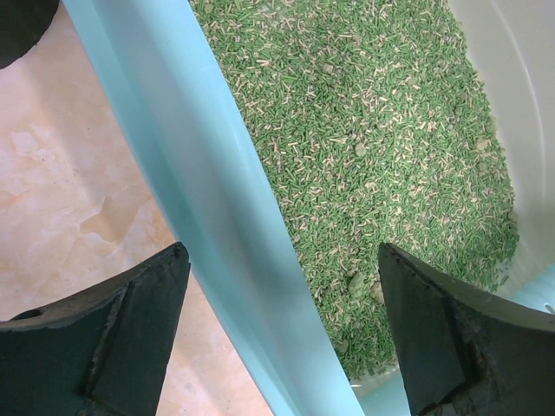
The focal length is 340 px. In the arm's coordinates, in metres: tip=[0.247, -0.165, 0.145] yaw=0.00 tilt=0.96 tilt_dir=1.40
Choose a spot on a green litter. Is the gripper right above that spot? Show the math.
Green litter: at (361, 99)
Spot straight below the gripper: (284, 252)
Error right in the image ~ 0.085 m
Error up in the image ~ 0.113 m
Image right, in the arm's axes = (cos(yaw), sin(yaw)) = (cos(0.00), sin(0.00)) = (1.000, 0.000)
Image up, in the arm's axes = (-sin(yaw), cos(yaw)) = (0.000, 1.000)
Move = error right * image right + error up * image up = 0.085 * (1.000, 0.000) + 0.113 * (0.000, 1.000) = (0.085, 0.113) m
Goal = tip + move = (0.247, -0.165) + (0.085, 0.113) = (0.332, -0.052) m
Distance to move = sqrt(0.085**2 + 0.113**2) = 0.141 m
Lined up (within 0.02 m)? 0.141 >= 0.02, so no
